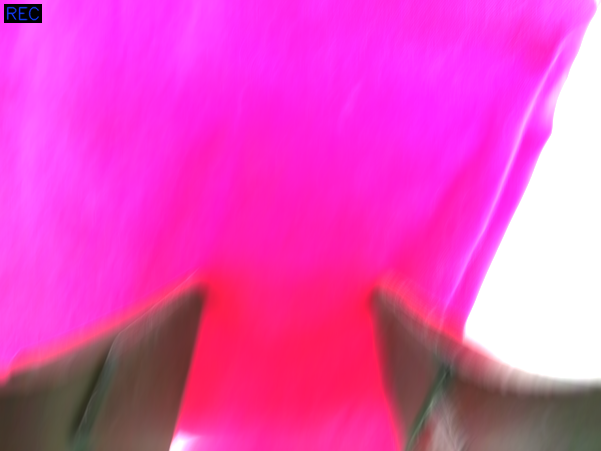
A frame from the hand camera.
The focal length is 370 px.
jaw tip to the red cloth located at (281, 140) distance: 5.9 centimetres
